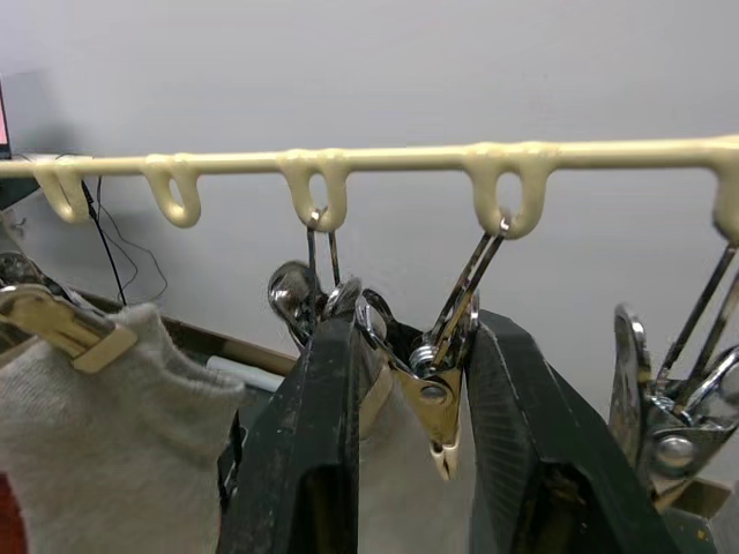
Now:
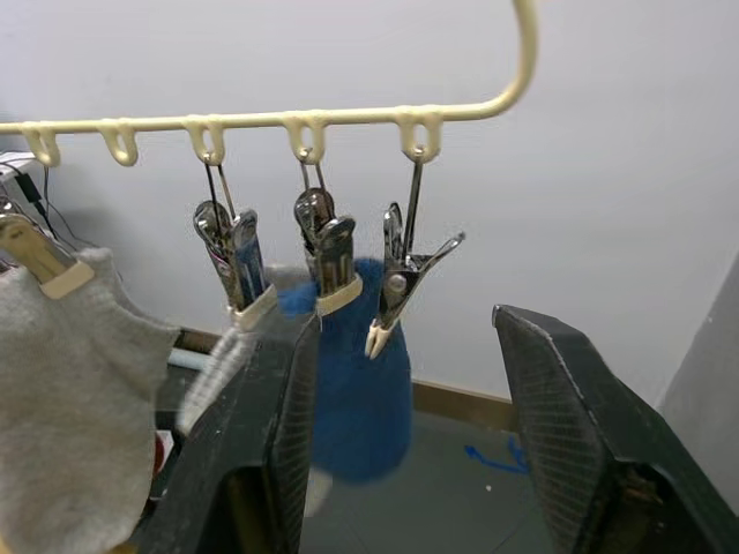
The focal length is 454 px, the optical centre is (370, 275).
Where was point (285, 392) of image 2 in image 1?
on the gripper
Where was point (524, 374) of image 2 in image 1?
on the gripper
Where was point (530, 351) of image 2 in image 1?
on the gripper
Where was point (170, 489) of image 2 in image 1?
on the gripper
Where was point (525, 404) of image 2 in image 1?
on the gripper
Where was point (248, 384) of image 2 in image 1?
on the gripper
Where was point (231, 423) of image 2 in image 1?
on the gripper
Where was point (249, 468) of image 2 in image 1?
on the gripper
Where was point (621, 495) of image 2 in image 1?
on the gripper
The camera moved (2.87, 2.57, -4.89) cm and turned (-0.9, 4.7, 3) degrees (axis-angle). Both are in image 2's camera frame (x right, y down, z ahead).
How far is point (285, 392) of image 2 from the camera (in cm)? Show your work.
Match in image 1: it moves with the camera, so can't triangulate
Depth by eye: about 7.0 cm
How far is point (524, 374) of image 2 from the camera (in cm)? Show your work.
Match in image 1: it moves with the camera, so can't triangulate
Depth by eye: about 9.0 cm
